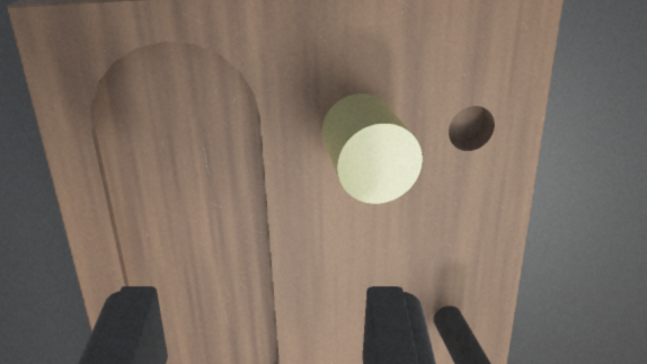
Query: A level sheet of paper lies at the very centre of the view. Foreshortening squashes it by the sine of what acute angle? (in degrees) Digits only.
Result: 64
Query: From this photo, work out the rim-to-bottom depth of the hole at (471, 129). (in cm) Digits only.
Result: 0.9
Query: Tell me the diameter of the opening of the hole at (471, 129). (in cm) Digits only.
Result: 1.5
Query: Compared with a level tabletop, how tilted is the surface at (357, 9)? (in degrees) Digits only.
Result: 0
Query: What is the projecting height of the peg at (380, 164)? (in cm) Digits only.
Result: 2.7
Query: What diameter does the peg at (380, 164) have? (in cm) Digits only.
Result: 2.2
